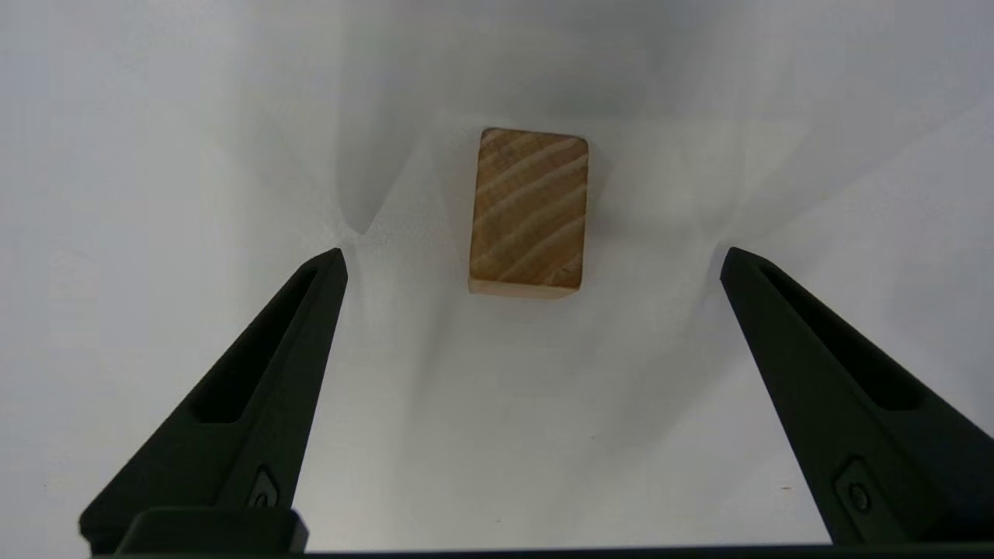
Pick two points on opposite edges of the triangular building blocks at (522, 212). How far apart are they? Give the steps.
True size ≈ 2.5 cm
Edge pixels: (474, 209), (585, 217)
Size in the image = √((585 - 474)² + (217 - 209)²) = 111 px
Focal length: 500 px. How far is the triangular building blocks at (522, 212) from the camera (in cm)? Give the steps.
Distance from the camera = focal length · true size / size in the image = 500 · 2.5 / 111 = 11.3 cm
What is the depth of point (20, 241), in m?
0.140
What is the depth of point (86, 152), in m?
0.122
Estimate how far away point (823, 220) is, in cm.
12.8
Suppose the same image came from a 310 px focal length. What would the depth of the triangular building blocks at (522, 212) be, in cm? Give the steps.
Distance from the camera = focal length · true size / size in the image = 310 · 2.5 / 111 = 7.0 cm
